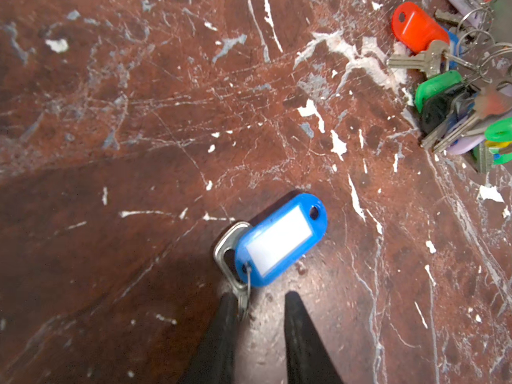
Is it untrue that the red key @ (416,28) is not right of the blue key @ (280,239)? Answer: yes
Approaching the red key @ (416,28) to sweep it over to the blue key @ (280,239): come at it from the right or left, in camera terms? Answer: right
